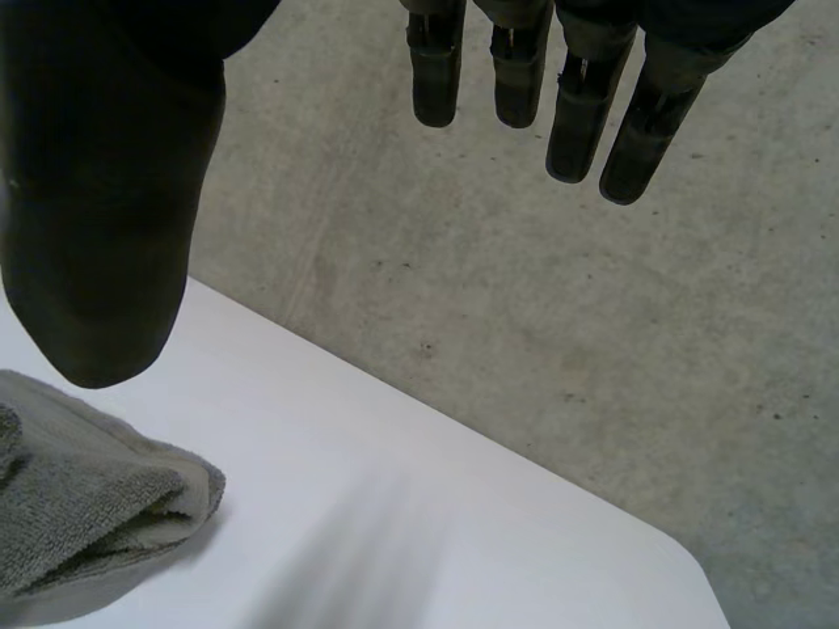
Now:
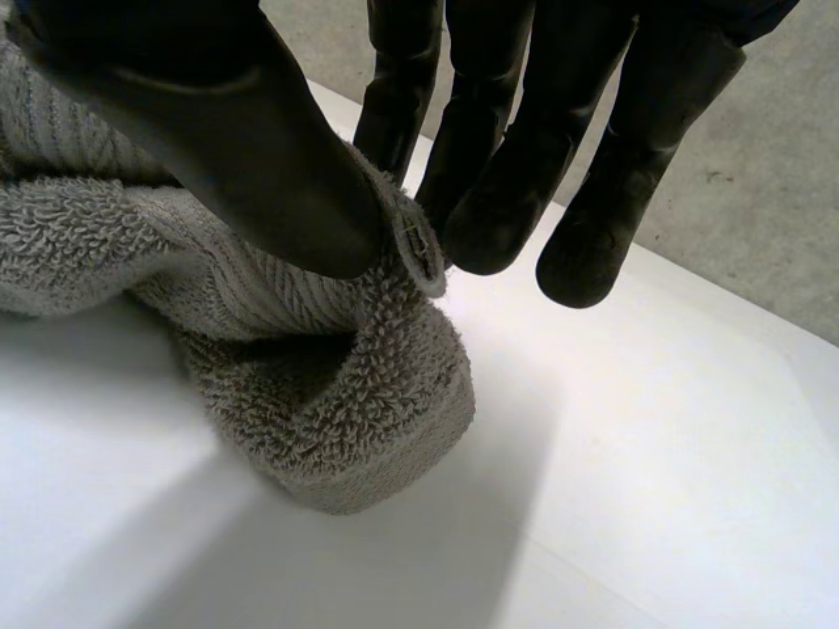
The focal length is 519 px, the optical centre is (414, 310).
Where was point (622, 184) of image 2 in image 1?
moved
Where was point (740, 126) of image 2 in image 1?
[585, 360]
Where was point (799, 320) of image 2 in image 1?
[646, 516]
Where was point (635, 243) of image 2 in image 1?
[510, 448]
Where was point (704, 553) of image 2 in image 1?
out of view
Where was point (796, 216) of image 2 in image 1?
[635, 433]
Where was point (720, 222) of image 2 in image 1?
[578, 434]
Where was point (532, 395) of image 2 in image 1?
out of view
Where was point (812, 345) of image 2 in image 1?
[655, 550]
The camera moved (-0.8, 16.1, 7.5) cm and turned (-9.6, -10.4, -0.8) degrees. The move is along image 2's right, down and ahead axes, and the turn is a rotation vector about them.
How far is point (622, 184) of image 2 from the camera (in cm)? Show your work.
In image 1: it moved, so can't triangulate
Depth by eye ≈ 11.5 cm
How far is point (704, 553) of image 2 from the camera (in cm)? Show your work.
In image 1: out of view, so can't triangulate
Depth by eye ≈ 19.5 cm
